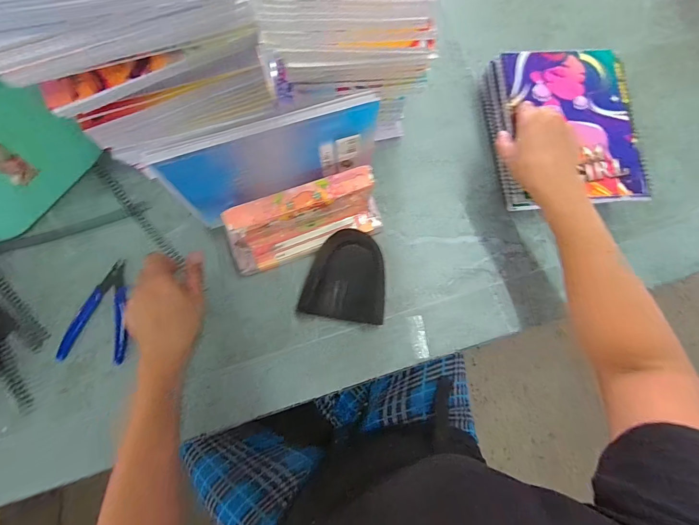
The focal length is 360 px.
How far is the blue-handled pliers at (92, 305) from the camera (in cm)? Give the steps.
Edge pixels: (118, 260), (117, 364)
Physical size across the view ≈ 12.6 cm
Size in pixels = sqrt((118 - 117)^2 + (364 - 260)^2) = 104 px
Depth = focal length * physical size / size in pixels = 360 * 12.6 / 104 = 43.6 cm
